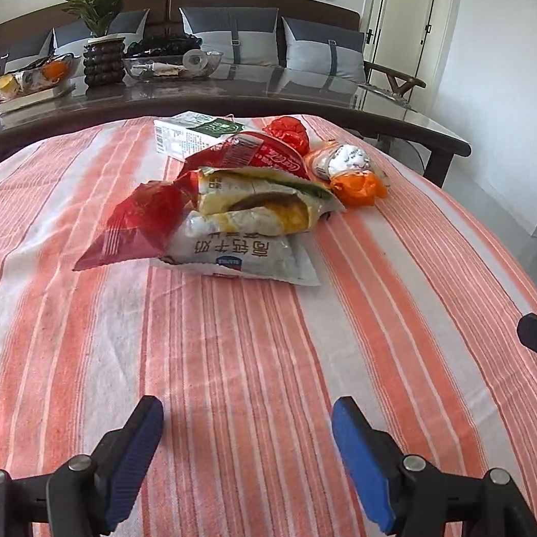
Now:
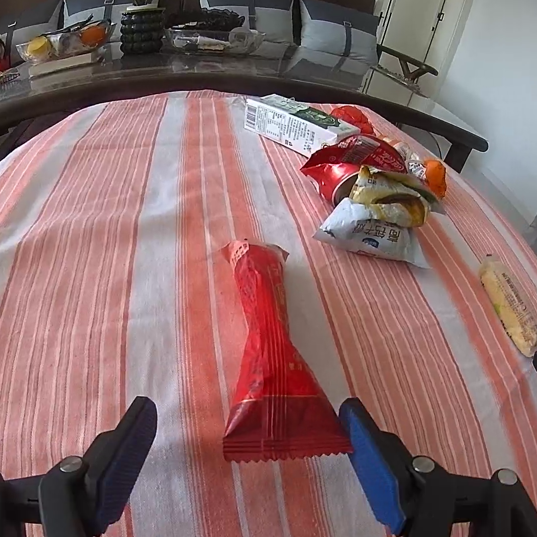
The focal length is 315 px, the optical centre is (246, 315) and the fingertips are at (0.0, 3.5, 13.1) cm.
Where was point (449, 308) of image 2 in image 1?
[346, 339]
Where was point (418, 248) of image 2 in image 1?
[305, 261]
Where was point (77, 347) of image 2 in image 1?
out of view
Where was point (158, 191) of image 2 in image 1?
[40, 227]
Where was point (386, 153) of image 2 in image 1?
[274, 151]
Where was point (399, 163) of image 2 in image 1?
[293, 162]
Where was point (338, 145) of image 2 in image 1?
[211, 148]
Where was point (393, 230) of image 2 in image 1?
[257, 242]
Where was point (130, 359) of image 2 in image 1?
out of view
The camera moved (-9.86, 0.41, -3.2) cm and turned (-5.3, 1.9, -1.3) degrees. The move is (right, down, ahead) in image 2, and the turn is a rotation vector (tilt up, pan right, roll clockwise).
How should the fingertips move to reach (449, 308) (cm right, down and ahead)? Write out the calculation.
Match in image 1: (346, 339)
Lens distortion: too large to triangulate
Depth by eye ≈ 19.1 cm
Right of the camera ≈ 14.5 cm
Down from the camera ≈ -0.5 cm
Offset = (right, down, depth) − fingertips = (14.5, -0.5, 19.1) − (0.0, 3.5, 13.1) = (14.5, -4.0, 6.0) cm
Between the fingers? no
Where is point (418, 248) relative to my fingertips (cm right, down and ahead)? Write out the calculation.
Match in image 1: (305, 261)
Lens distortion: too large to triangulate
Depth by eye ≈ 20.4 cm
Right of the camera ≈ 12.7 cm
Down from the camera ≈ -5.0 cm
Offset = (right, down, depth) − fingertips = (12.7, -5.0, 20.4) − (0.0, 3.5, 13.1) = (12.7, -8.5, 7.3) cm
Between the fingers? no
